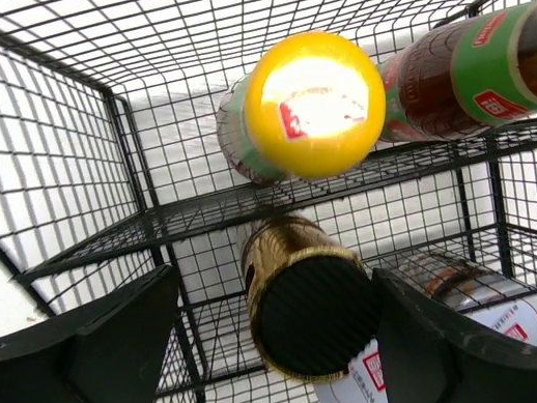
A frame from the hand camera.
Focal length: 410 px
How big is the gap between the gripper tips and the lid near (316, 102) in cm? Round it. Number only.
8
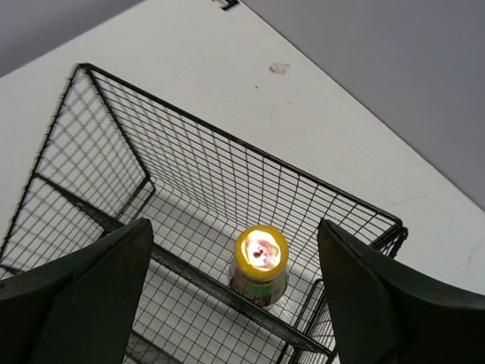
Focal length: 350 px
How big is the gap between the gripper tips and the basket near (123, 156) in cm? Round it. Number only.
38
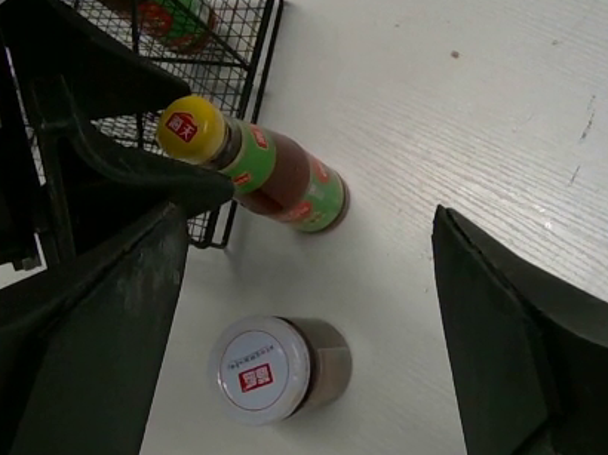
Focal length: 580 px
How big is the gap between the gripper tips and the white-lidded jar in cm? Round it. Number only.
21
